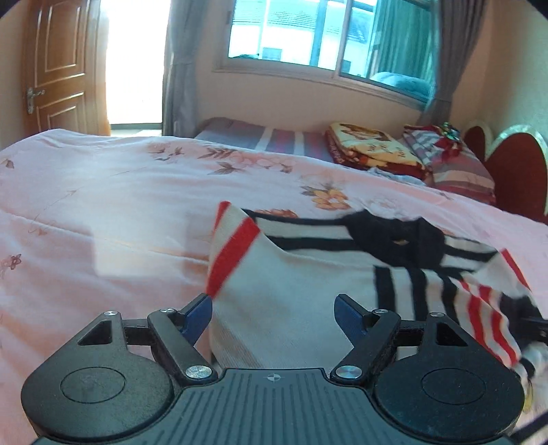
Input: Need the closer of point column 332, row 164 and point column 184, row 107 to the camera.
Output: point column 332, row 164
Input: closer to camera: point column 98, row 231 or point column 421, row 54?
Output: point column 98, row 231
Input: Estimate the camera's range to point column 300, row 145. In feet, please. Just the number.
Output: 4.7
